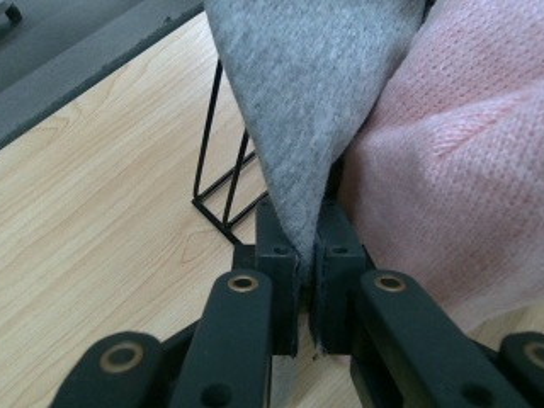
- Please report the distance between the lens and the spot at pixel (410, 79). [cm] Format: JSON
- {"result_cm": 9.1}
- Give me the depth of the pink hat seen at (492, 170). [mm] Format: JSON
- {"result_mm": 72}
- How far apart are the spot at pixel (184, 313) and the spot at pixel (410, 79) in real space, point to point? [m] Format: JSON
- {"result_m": 0.177}
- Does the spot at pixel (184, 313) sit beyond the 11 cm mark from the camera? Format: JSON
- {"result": true}
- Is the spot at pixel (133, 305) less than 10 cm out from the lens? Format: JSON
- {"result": false}
